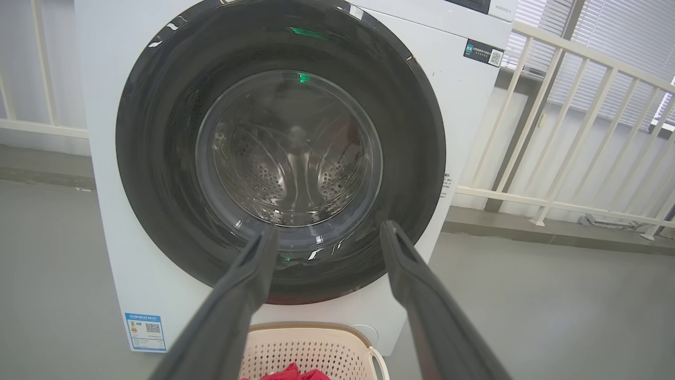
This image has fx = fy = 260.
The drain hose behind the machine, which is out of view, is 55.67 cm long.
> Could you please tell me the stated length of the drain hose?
The drain hose is stated to be 55.67 cm long.
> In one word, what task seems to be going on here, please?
Laundry
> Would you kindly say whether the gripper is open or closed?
It is open.
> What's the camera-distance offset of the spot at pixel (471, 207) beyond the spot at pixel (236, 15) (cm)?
approx. 134.7 centimeters
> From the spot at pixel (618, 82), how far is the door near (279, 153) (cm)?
approx. 195.8 centimeters
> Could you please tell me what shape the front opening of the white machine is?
The front opening of the machine is round.
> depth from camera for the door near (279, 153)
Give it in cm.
approx. 44.6 centimeters
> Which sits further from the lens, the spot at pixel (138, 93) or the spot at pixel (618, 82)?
the spot at pixel (618, 82)
